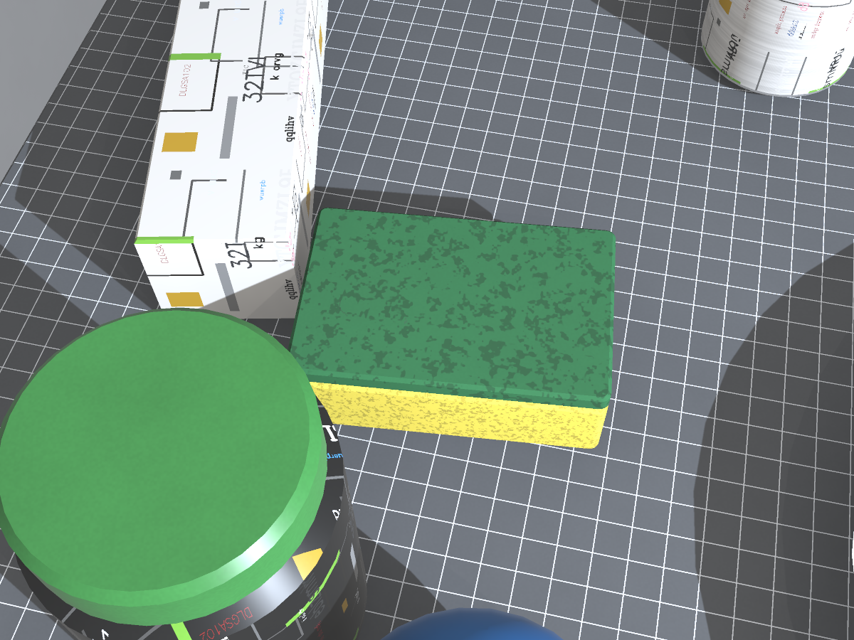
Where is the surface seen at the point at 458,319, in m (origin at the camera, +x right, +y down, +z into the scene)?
(0.009, 0.000, 0.286)

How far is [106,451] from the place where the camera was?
194 mm

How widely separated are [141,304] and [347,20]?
140mm

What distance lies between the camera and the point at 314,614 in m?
0.217

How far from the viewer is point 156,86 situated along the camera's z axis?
37.9 centimetres

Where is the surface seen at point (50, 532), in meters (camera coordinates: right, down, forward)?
(-0.066, 0.037, 0.185)

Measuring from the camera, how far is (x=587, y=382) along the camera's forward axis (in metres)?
0.275

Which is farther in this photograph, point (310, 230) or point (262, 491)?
point (310, 230)

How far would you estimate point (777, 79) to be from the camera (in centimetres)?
35.9

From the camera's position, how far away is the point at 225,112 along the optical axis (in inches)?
12.45

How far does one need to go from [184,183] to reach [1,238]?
81 mm

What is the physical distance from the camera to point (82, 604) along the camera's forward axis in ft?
0.605

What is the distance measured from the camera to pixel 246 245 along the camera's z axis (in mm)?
292

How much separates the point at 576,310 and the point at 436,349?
0.040 metres

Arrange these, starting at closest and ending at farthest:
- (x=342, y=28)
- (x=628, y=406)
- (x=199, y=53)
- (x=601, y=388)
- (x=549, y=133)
(x=601, y=388) < (x=628, y=406) < (x=199, y=53) < (x=549, y=133) < (x=342, y=28)

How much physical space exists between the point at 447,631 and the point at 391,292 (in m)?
0.106

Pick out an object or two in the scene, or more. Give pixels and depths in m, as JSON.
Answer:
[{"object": "sponge", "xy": [459, 326], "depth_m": 0.285}]

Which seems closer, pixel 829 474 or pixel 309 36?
pixel 829 474
